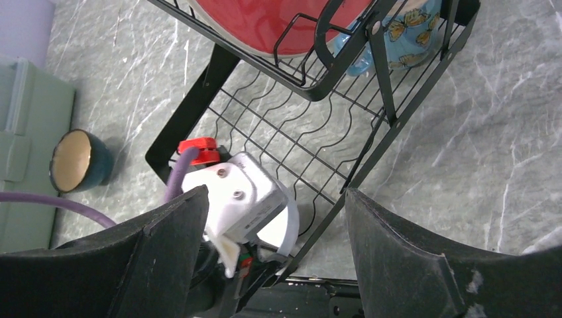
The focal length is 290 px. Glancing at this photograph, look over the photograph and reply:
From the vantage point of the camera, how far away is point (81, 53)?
717 mm

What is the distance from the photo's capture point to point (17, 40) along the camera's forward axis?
0.757 meters

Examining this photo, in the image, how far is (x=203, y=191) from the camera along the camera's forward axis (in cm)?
14.5

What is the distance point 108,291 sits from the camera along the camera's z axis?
68mm

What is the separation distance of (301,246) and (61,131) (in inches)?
24.21

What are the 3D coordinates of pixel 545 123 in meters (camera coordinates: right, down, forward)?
(0.290, -0.038, 0.319)

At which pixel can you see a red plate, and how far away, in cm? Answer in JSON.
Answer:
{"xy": [278, 20], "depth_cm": 15.9}

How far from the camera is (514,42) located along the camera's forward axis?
0.346 meters

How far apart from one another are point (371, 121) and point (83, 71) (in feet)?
2.319

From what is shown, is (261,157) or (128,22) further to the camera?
(128,22)

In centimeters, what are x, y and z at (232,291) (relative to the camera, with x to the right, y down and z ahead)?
(-3.7, 9.2, 19.7)

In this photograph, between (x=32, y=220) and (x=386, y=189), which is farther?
(x=32, y=220)

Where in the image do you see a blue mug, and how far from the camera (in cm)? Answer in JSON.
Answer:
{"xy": [411, 27], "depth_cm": 28.9}

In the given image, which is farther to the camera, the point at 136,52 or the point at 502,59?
the point at 136,52

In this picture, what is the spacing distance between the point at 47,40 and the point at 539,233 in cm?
116.6

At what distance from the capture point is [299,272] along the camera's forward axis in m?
0.394

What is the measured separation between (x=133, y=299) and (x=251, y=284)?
0.194 meters

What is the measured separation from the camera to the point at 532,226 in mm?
305

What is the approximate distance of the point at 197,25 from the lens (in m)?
0.213
